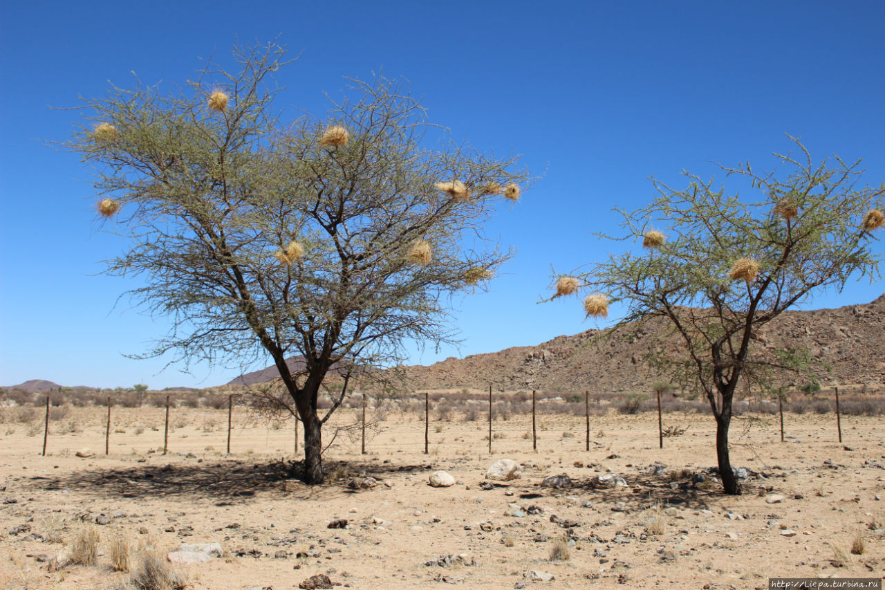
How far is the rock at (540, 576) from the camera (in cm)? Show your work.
Opposite edges: (523, 574), (554, 577)
Actual size ≈ 37.3 cm
Size in pixels = √((554 − 523)² + (577 − 574)²) = 31 px
Focal length ≈ 640 px
Distance = focal length × actual size / size in pixels = 640 × 37.3 / 31 = 770.1 cm
